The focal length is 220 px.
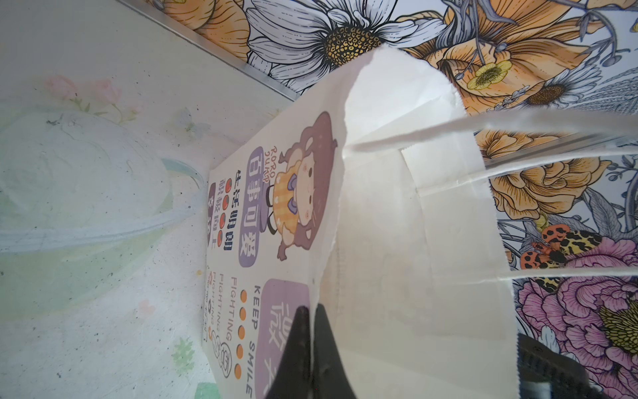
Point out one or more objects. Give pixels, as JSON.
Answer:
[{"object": "clear shallow dish", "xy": [86, 207]}]

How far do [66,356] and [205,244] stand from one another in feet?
0.479

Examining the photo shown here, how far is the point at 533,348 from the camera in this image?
0.192 meters

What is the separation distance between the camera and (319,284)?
0.094m

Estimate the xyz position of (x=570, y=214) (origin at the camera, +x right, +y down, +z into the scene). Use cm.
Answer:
(64.6, 5.1, 55.9)

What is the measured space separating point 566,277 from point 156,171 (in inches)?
35.97

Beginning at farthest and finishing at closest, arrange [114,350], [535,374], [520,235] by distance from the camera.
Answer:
[520,235] > [114,350] > [535,374]

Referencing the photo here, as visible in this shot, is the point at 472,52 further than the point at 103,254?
Yes

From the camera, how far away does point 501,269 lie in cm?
18.1

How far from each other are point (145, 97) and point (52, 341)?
26.3cm

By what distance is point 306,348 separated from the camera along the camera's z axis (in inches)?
2.86

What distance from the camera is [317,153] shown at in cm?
11.5

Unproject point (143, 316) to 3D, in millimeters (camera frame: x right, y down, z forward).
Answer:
(-184, 126, 244)

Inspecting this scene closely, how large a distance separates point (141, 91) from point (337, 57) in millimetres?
311

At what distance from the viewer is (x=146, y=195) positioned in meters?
0.272

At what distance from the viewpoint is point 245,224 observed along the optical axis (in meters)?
0.186

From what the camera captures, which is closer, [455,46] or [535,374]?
[535,374]

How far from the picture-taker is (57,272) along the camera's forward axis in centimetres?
21.4
